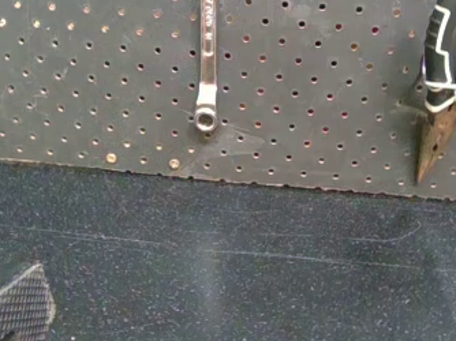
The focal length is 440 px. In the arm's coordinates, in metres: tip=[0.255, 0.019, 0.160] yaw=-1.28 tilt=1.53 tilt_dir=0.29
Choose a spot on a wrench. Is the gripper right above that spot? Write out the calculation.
Wrench: pixel (209, 0)
Going straight down, the gripper lands: below the picture
Offset right in the picture ≈ -0.045 m
Offset up in the picture ≈ 0.231 m
Picture right, in the arm's axes = (cos(yaw), sin(yaw)) = (cos(-1.28), sin(-1.28)) = (0.287, -0.958)
Picture up, in the arm's axes = (-sin(yaw), cos(yaw)) = (0.958, 0.287)
Move = offset right × picture right + offset up × picture up = -0.045 × (0.287, -0.958) + 0.231 × (0.958, 0.287) = (0.208, 0.109) m
New position = tip + move = (0.255, 0.019) + (0.208, 0.109) = (0.463, 0.128) m
Length of the move = √(0.208² + 0.109²) = 0.235 m
Lined up (within 0.02 m)? 0.235 ≥ 0.02, so no
